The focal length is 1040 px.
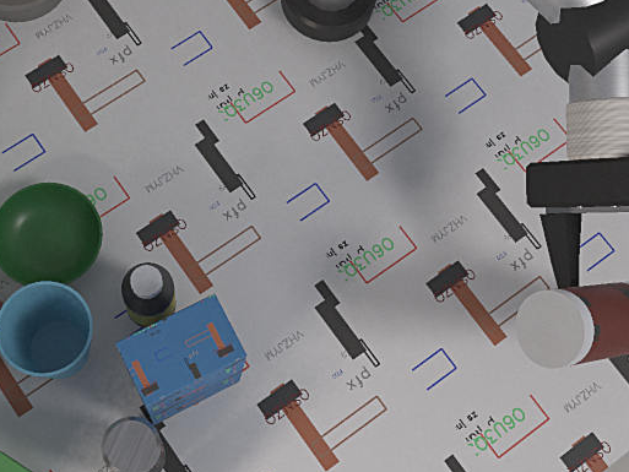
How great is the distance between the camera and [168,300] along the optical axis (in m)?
1.007

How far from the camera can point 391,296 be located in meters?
1.112

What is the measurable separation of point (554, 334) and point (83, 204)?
496 mm

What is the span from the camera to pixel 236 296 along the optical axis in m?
1.094

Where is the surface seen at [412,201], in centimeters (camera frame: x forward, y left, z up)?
(114.5, -10.7, 3.8)

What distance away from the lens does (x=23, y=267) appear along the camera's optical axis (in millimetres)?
1068

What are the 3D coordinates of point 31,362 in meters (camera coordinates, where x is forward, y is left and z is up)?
(1.032, 0.285, -0.127)

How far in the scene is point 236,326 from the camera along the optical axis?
42.72 inches

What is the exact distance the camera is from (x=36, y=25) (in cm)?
115.5

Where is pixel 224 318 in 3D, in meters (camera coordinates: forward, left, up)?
(0.917, 0.079, -0.073)

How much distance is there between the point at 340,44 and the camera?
3.898 feet

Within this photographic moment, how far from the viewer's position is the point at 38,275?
1.068m

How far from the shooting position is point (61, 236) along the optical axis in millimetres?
1087
